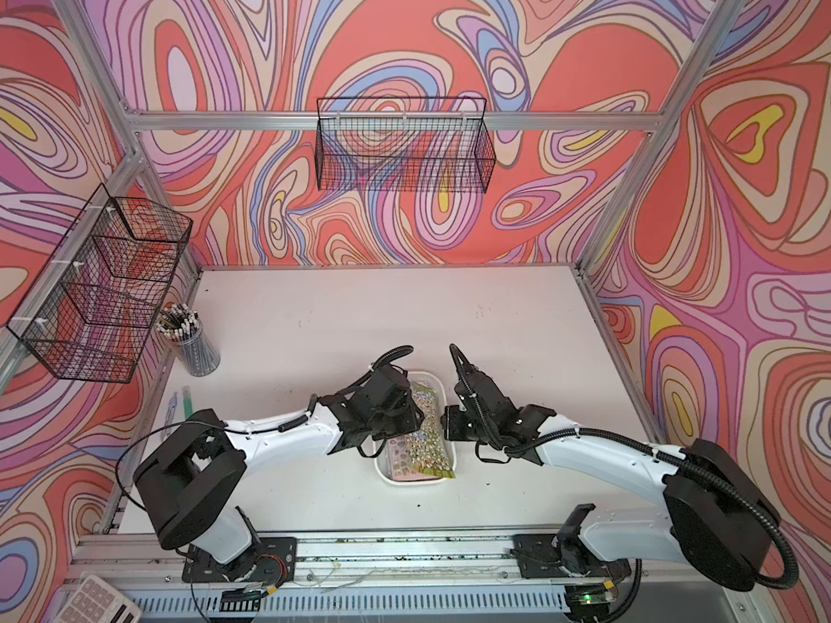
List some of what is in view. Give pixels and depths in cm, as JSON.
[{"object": "mesh pen cup", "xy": [203, 358], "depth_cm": 96.3}, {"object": "bundle of pens in cup", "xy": [177, 322], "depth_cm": 90.4}, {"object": "aluminium base rail", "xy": [462, 573], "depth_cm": 73.6}, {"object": "white keypad device", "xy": [95, 600], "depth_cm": 69.3}]
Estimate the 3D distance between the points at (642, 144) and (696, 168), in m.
0.165
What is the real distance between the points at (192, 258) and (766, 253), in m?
1.305
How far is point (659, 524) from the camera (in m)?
0.512
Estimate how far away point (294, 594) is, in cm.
71.7
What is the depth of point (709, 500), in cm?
42.6
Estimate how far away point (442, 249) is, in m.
1.228
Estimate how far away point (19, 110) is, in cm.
65.1
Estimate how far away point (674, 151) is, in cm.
90.6
